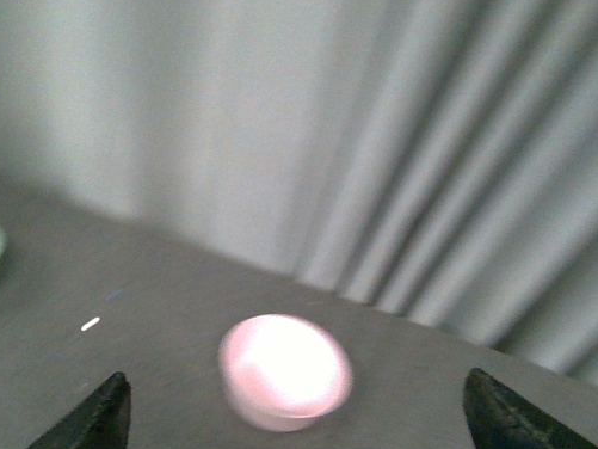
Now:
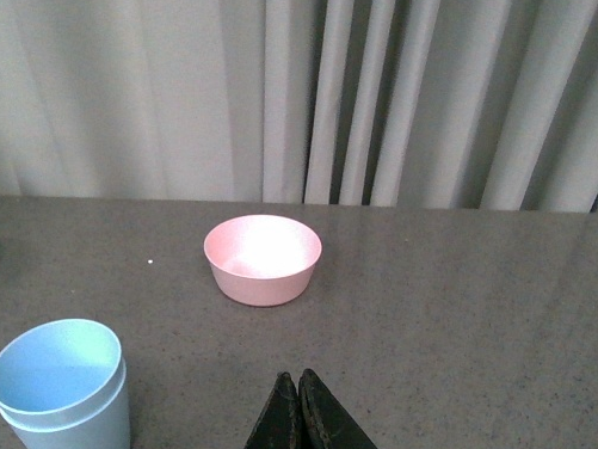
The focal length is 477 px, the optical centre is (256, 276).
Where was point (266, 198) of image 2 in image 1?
[302, 279]
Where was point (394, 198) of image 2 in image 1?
[434, 319]
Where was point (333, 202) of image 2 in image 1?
[370, 303]
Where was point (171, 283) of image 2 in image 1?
[179, 364]
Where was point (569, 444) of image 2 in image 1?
out of view
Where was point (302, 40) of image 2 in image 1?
[395, 148]
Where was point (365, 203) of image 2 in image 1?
[403, 314]
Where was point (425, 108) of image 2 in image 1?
[498, 250]
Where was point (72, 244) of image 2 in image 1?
[90, 277]
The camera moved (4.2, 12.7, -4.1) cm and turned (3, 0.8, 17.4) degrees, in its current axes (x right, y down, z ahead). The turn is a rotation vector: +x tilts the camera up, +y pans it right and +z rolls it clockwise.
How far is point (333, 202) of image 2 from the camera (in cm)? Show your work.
In image 1: (370, 303)
Lens distortion: small
With the camera's turn undone = (370, 303) rotated by (-3, -0.8, -17.4) degrees = (370, 293)
Shift in y = 293 - 202 = 91 px
Pixels from centre = 293 - 276 = 17 px
Depth = (focal length × move down - pixels from centre × move ahead) / shift = (477 × 12.7 - 17 × (-4.1)) / 91 = (6057.9 - (-69.7)) / 91 = 6127.6 / 91 = 67.3 cm
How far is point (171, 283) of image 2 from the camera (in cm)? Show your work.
In image 1: (179, 364)
Lens distortion: small
With the camera's turn undone = (179, 364) rotated by (-3, -0.8, -17.4) degrees = (205, 410)
Shift in y = 410 - 283 = 127 px
Pixels from centre = 410 - 276 = 134 px
Depth = (focal length × move down - pixels from centre × move ahead) / shift = (477 × 12.7 - 134 × (-4.1)) / 127 = (6057.9 - (-549.4)) / 127 = 6607.3 / 127 = 52.0 cm
